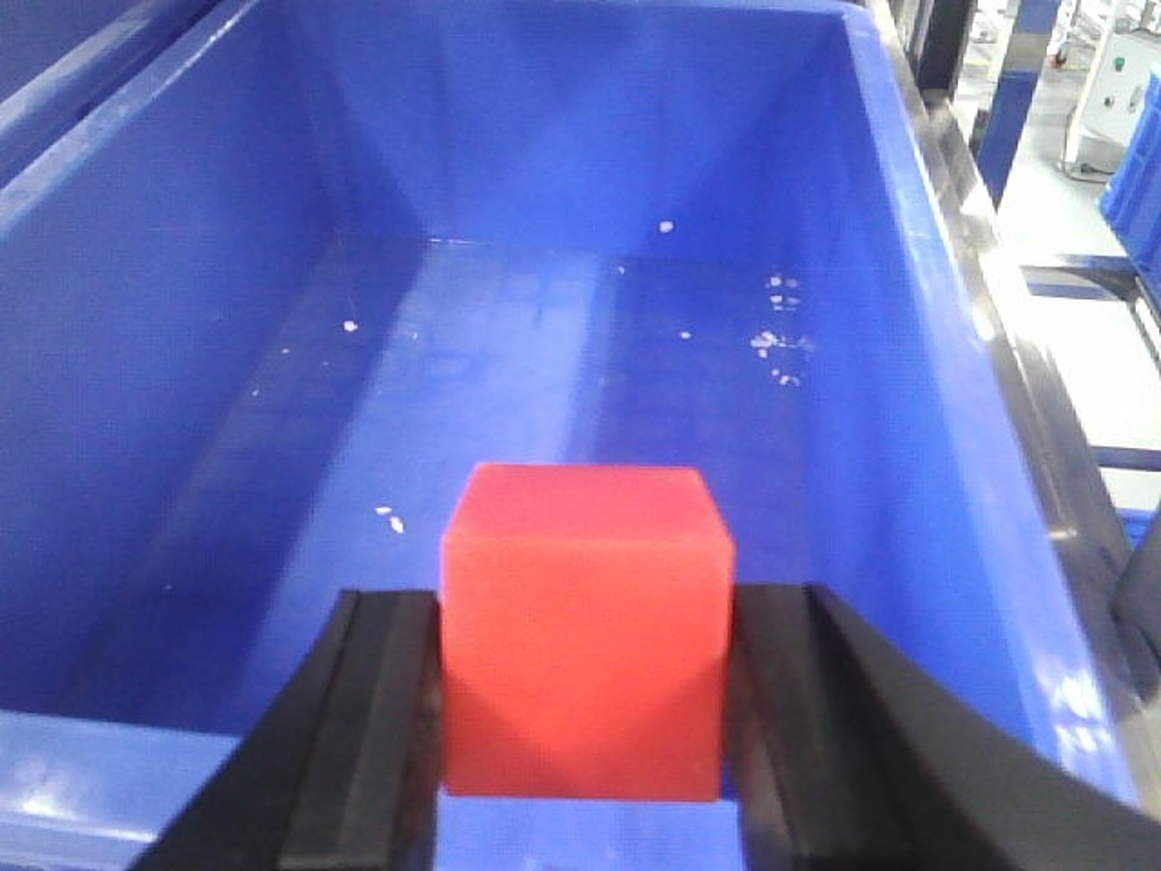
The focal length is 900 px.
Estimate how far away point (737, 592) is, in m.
0.11
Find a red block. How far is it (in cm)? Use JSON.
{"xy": [590, 572], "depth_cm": 10.3}
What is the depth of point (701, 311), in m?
0.56
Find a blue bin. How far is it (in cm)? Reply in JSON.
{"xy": [365, 249], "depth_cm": 59.9}
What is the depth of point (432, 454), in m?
0.47
